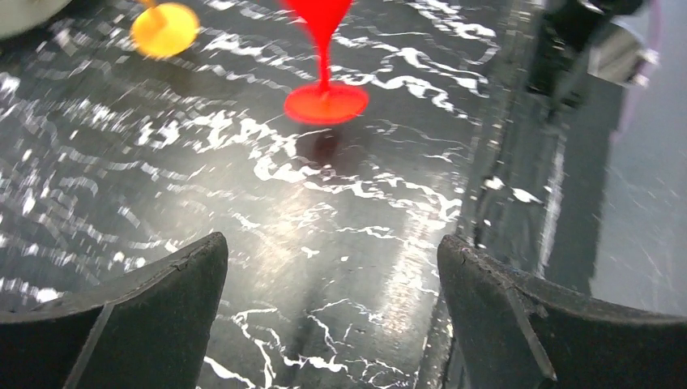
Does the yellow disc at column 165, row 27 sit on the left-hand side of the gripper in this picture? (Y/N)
Y.

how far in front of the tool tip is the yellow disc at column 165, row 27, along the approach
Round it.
13 inches.

